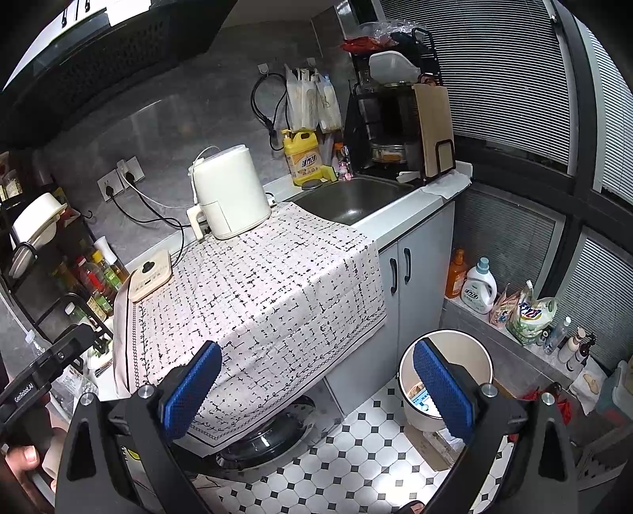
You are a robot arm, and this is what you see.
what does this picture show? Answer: A gripper's view of a cluttered kitchen corner with a kettle, a sink and a bucket on the floor.
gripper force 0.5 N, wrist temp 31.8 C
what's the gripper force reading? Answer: 0.5 N
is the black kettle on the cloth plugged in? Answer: Kettle's white, not black; can't confirm it's plugged in.
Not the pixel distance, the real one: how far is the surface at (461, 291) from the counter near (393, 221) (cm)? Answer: 65.8
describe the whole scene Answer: A small kitchen corner with a sink, grey cabinet doors and a counter partly covered by a white cloth with black marks. A white kettle sits on the cloth, with bottles on a rack to the left and more bottles along the ledge by the windows. A white bucket stands on the black-and-white patterned floor, and the gripper's blue-padded jaws are in the foreground.
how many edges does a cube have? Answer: 12 edges
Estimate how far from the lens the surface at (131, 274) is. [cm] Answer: 68.9
